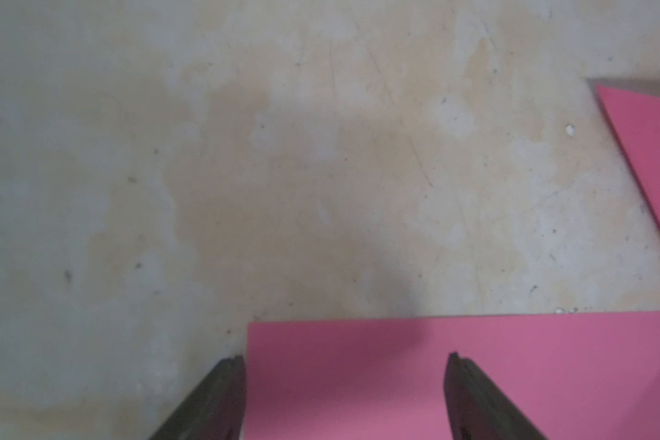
forward reach from the jaw tips to the pink paper at (615, 382) = 1.2 centimeters.
Wrist camera up/down from the gripper's centerline toward the pink paper at (615, 382) = Down.
the pink paper at (615, 382) horizontal side vs hand = Right.
